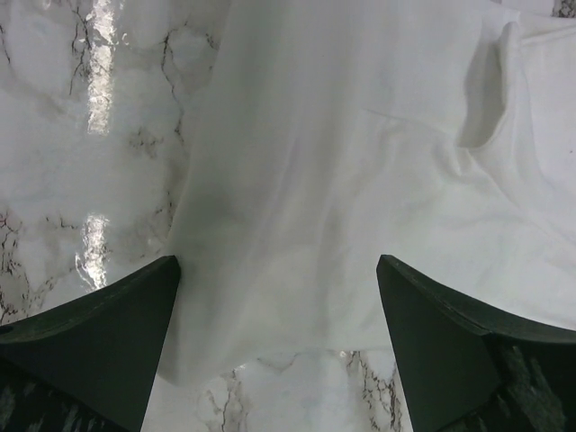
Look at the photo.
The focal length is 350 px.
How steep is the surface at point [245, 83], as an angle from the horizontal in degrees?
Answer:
About 14°.
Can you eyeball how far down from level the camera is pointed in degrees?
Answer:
About 76°.
